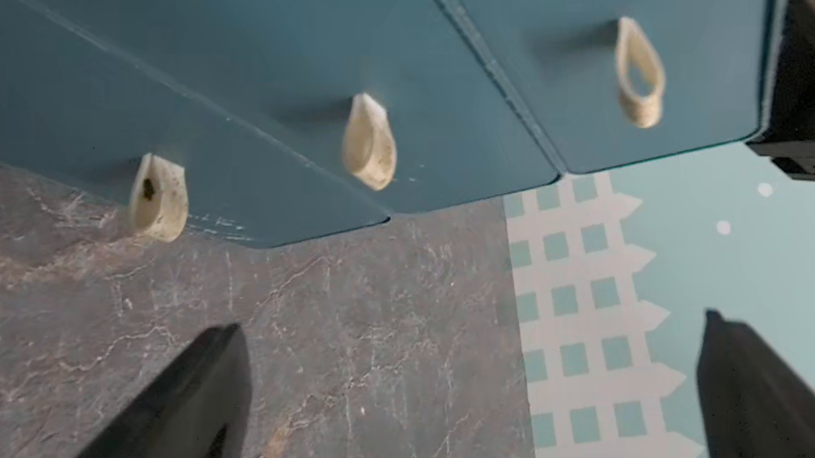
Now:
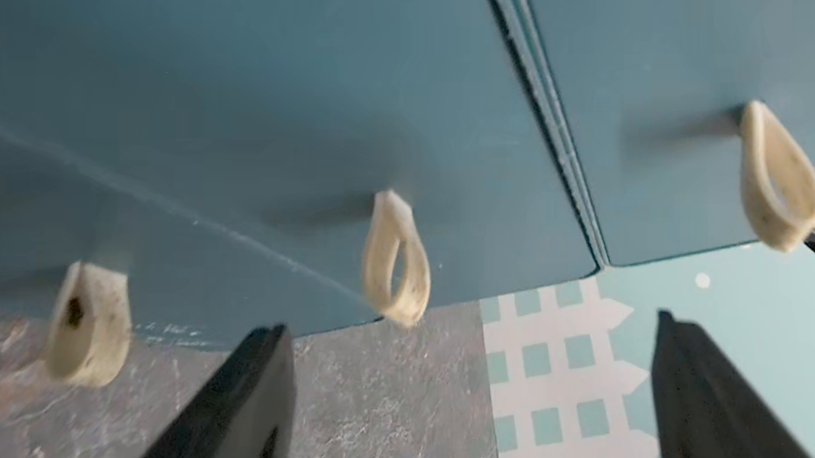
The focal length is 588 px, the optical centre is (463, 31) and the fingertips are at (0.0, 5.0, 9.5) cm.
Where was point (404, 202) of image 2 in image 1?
[376, 102]
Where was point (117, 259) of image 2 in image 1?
[176, 153]
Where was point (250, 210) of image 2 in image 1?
[265, 109]
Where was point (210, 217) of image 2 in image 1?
[238, 115]
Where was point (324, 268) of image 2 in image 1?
[325, 162]
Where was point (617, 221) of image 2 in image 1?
[558, 127]
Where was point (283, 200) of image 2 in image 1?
[287, 101]
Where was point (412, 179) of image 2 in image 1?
[378, 84]
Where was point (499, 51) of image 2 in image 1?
out of view
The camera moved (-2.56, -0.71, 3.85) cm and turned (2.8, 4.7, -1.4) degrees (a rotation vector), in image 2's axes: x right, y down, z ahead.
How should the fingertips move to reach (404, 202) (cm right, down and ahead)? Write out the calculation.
Match in image 1: (376, 102)
Lens distortion: small
Without the rotation = (376, 102) rotated by (-2.8, -4.7, 1.4) degrees = (323, 130)
Disparity in x = 323 - 404 = -81 px
Pixels from centre = 323 - 463 = -140 px
Depth = (focal length · move right - pixels from centre · move ahead) / disparity = (588 · (-2.56) - (-140) · 3.85) / (-81) = (-1505.28 - (-539)) / (-81) = -966.28 / (-81) = 11.9 cm
Right of the camera ≈ -1.2 cm
Down from the camera ≈ 3.3 cm
From the fingertips = (right, down, depth) - fingertips = (-1.2, 3.3, 11.9) - (0.0, 5.0, 9.5) = (-1.2, -1.7, 2.4) cm
Between the fingers? no
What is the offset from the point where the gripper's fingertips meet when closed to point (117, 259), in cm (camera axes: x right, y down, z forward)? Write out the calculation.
Match in image 1: (176, 153)
Lens distortion: small
Without the rotation = (176, 153) rotated by (-2.8, -4.7, 1.4) degrees = (106, 182)
Disparity in y = 182 - 259 = -77 px
Pixels from centre = 182 - 31 = 151 px
Depth = (focal length · move down - pixels from centre · move ahead) / disparity = (588 · (-0.71) - 151 · 3.85) / (-77) = (-417.48 - 581.35) / (-77) = -998.83 / (-77) = 13.0 cm
Right of the camera ≈ -7.7 cm
Down from the camera ≈ 4.7 cm
From the fingertips = (right, down, depth) - fingertips = (-7.7, 4.7, 13.0) - (0.0, 5.0, 9.5) = (-7.7, -0.3, 3.5) cm
Between the fingers? no
